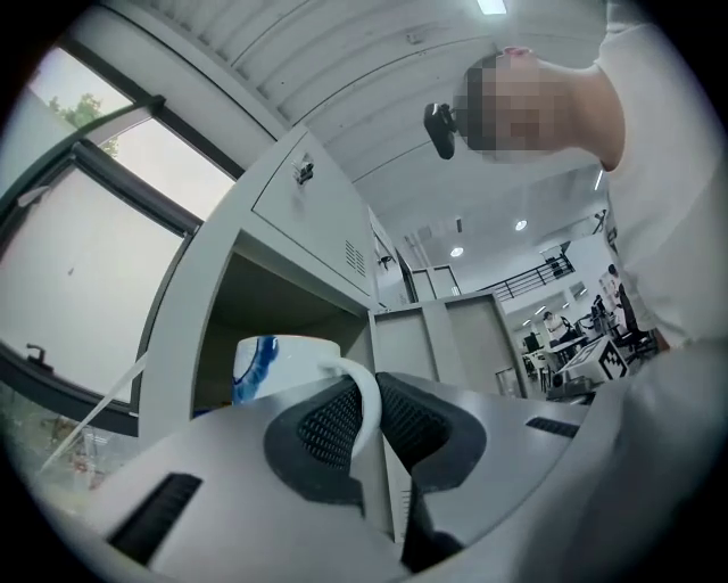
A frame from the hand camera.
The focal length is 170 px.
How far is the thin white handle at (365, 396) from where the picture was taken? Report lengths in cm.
9.4
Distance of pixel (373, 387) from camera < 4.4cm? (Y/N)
N
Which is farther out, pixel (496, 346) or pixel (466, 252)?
pixel (466, 252)
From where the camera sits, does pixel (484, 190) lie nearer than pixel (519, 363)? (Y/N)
N
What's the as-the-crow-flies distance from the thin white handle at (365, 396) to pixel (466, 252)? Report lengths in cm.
628.4
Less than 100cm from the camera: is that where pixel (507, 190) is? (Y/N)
N
